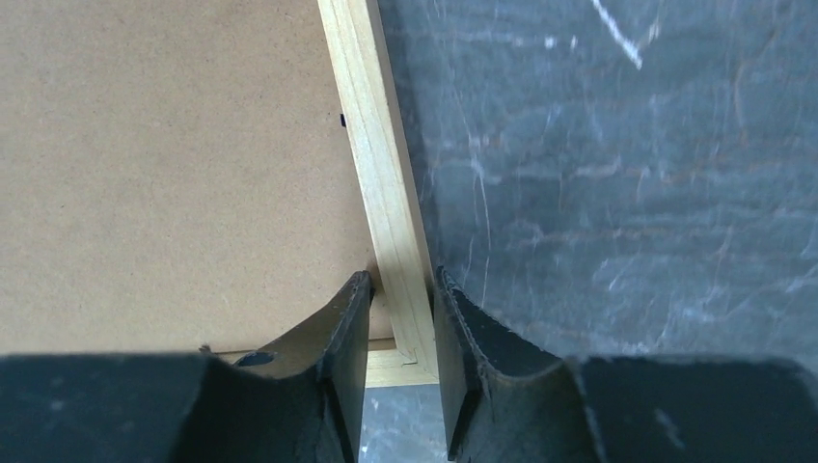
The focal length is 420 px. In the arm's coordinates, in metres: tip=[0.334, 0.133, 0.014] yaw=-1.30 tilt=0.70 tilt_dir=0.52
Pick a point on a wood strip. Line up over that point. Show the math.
Wood strip: pixel (390, 190)
Going straight down, the gripper lands at: (402, 279)
Gap right in the image ≈ -0.004 m
Gap up in the image ≈ 0.032 m
Image right, in the arm's axes = (cos(yaw), sin(yaw)) = (cos(-1.30), sin(-1.30)) = (0.267, -0.964)
Image up, in the arm's axes = (-sin(yaw), cos(yaw)) = (0.964, 0.267)
Move = gap right × image right + gap up × image up = -0.004 × (0.267, -0.964) + 0.032 × (0.964, 0.267) = (0.030, 0.012) m
Target = tip + move = (0.334, 0.133) + (0.030, 0.012) = (0.364, 0.145) m
Length of the move = √(0.030² + 0.012²) = 0.032 m
Lined up already (within 0.02 m)? 0.032 ≥ 0.02, so no
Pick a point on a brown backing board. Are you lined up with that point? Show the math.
Brown backing board: pixel (185, 235)
Going straight down, the gripper lands at: (402, 279)
Gap right in the image ≈ -0.091 m
Gap up in the image ≈ 0.012 m
Image right, in the arm's axes = (cos(yaw), sin(yaw)) = (cos(-1.30), sin(-1.30)) = (0.267, -0.964)
Image up, in the arm's axes = (-sin(yaw), cos(yaw)) = (0.964, 0.267)
Move = gap right × image right + gap up × image up = -0.091 × (0.267, -0.964) + 0.012 × (0.964, 0.267) = (-0.013, 0.091) m
Target = tip + move = (0.334, 0.133) + (-0.013, 0.091) = (0.321, 0.224) m
Length of the move = √((-0.013)² + 0.091²) = 0.092 m
Lined up (within 0.02 m)? 0.092 ≥ 0.02, so no
